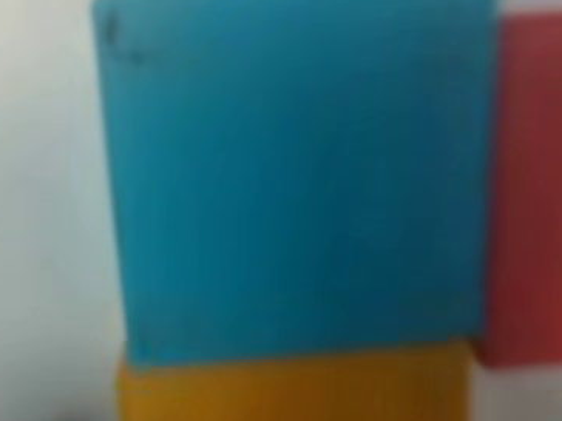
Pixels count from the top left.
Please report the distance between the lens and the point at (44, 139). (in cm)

13.3 cm

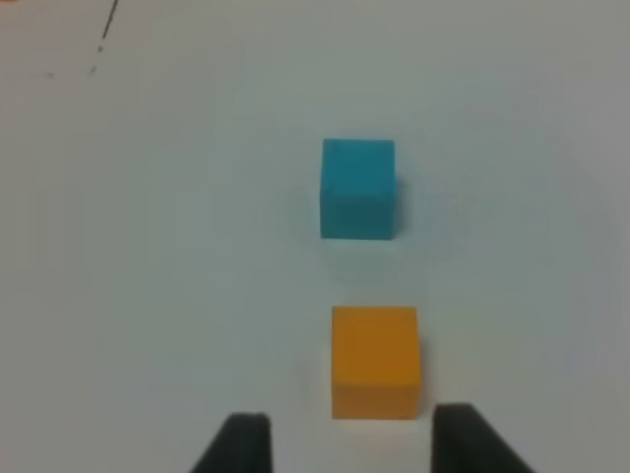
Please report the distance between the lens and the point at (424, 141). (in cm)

49.1 cm

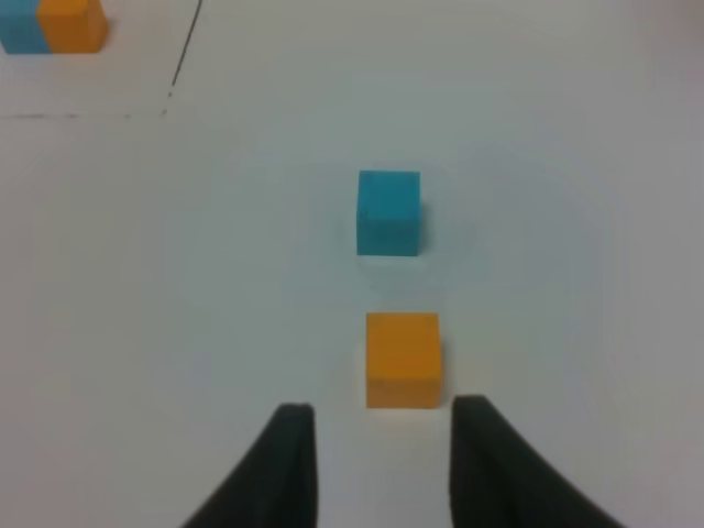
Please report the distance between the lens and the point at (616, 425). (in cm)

37.2 cm

